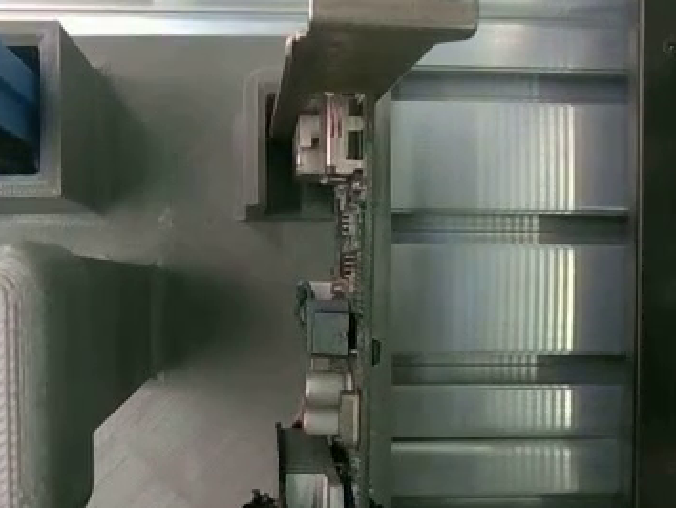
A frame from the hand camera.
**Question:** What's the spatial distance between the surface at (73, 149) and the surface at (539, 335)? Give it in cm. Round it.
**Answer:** 13

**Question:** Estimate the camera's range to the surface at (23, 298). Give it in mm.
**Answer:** 61

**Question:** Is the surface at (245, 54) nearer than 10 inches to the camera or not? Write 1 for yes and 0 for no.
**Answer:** 1

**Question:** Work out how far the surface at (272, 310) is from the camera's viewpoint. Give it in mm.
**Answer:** 203

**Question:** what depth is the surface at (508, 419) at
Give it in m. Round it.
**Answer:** 0.21

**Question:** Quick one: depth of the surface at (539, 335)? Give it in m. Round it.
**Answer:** 0.22

